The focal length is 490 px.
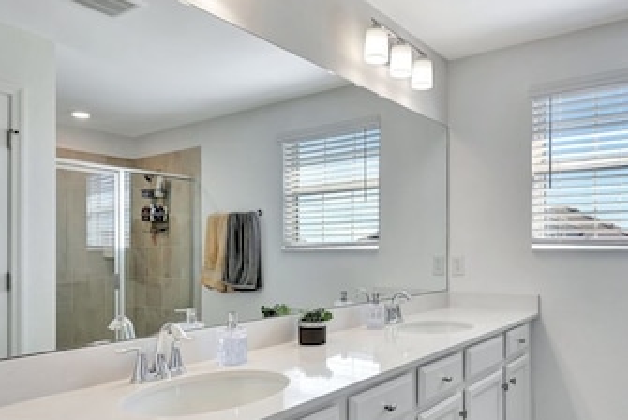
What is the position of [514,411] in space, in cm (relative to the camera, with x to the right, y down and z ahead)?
(100, 100, 226)

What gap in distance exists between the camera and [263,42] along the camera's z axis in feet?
6.20

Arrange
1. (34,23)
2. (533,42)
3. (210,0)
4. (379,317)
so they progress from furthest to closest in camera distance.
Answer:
(533,42)
(379,317)
(210,0)
(34,23)

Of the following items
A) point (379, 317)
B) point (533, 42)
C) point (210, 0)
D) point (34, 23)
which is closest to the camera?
point (34, 23)

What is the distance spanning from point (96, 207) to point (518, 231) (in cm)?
208

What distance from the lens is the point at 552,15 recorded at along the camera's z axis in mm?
2378

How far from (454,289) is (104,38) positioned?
2.15m

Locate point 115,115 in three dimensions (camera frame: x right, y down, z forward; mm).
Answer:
(-556, -265, 1557)

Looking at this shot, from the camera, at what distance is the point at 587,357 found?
2349 mm

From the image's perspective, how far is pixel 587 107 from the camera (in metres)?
2.44

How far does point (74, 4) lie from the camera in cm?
146

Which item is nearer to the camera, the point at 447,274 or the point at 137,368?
the point at 137,368

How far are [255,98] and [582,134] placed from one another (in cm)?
168

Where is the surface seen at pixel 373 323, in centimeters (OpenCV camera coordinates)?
(29, 53, 224)

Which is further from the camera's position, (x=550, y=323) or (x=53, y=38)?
(x=550, y=323)

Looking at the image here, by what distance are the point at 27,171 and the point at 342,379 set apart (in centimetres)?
95

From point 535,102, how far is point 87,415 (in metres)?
2.50

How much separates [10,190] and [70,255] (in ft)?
0.72

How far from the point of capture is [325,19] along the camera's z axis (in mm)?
2159

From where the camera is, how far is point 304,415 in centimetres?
118

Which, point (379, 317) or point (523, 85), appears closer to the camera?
point (379, 317)

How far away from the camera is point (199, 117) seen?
1.78m

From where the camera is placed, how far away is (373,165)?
250 centimetres
